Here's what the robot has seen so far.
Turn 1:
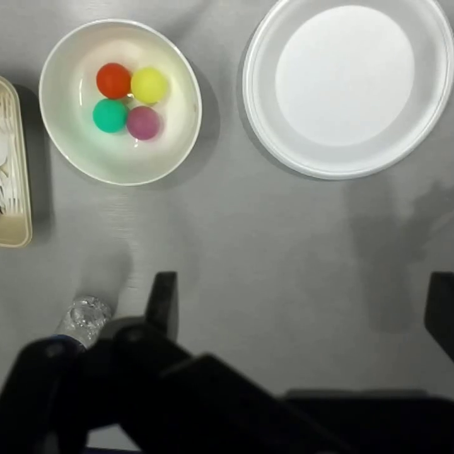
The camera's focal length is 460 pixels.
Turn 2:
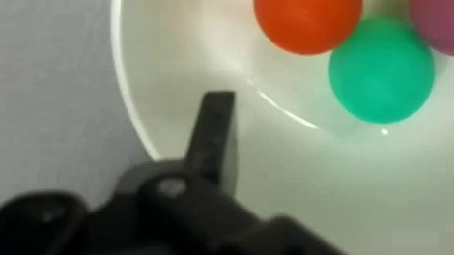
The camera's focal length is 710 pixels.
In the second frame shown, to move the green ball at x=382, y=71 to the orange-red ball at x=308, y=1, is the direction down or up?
up
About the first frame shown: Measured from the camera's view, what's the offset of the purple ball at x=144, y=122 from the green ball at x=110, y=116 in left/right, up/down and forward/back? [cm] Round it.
4 cm to the right, 1 cm down, 0 cm forward
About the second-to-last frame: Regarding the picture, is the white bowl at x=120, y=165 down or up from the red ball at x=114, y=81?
down
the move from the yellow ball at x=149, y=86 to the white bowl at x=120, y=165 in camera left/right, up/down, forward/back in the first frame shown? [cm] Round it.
4 cm to the left, 8 cm down, 4 cm forward
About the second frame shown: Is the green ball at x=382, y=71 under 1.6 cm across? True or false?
false
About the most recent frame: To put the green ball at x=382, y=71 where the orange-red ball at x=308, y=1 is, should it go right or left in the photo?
left
